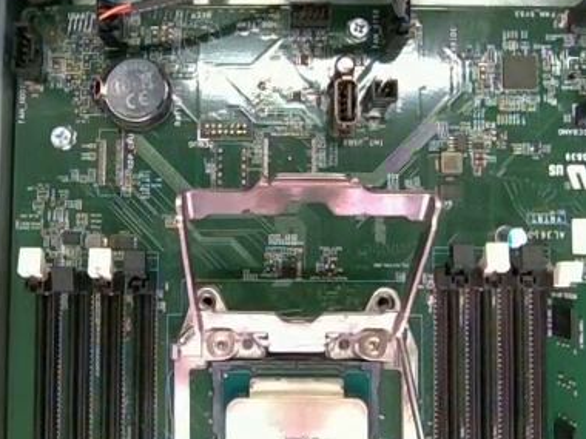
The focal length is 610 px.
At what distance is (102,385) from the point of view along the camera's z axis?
185 millimetres

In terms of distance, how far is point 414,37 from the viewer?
7.87 inches

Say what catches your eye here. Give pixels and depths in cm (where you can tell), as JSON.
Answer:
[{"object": "thin silvery metal frame cover", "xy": [309, 196]}, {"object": "green board", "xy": [509, 160], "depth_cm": 19.8}]

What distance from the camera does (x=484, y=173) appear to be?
19.7 cm

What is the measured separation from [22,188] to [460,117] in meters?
0.14

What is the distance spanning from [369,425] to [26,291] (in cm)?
11.3

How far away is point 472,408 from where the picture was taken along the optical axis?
0.19 metres

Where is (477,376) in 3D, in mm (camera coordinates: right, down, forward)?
(56, 48, 189)

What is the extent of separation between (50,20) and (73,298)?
90 mm

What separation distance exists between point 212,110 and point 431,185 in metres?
0.07

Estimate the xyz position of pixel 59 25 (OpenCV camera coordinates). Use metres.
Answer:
(-0.076, -0.063, 0.195)

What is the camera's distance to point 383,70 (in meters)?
0.20

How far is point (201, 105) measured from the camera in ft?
0.64

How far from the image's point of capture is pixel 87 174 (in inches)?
7.56

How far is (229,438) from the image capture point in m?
0.18
